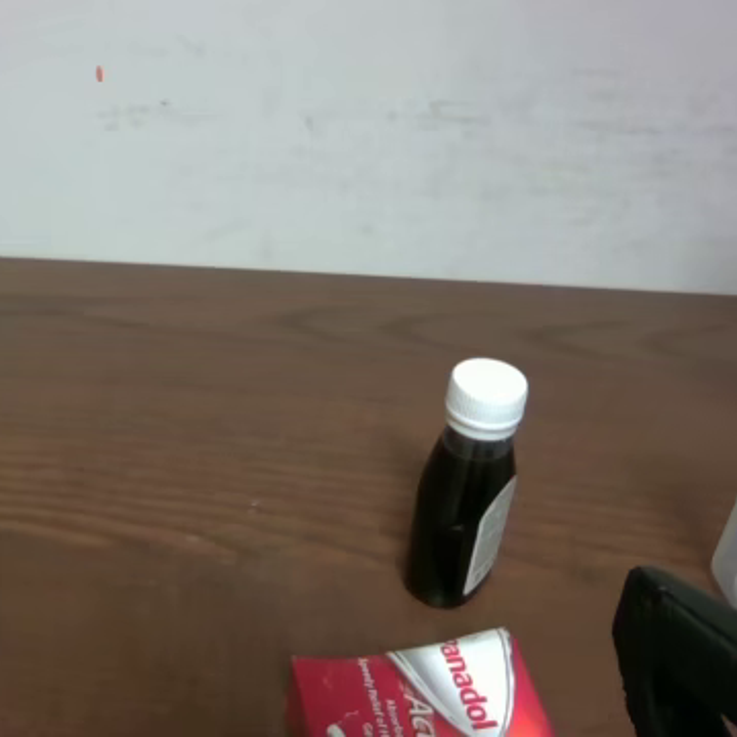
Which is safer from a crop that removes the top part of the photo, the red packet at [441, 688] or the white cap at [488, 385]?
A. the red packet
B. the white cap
A
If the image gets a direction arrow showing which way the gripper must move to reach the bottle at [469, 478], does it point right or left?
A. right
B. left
A
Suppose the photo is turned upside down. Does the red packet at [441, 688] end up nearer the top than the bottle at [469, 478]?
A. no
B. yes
B
